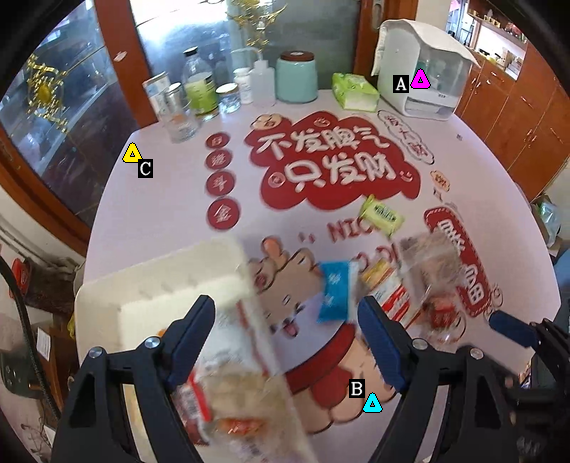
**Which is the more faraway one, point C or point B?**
Point C

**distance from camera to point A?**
13.8 inches

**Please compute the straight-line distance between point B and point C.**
27.0 inches

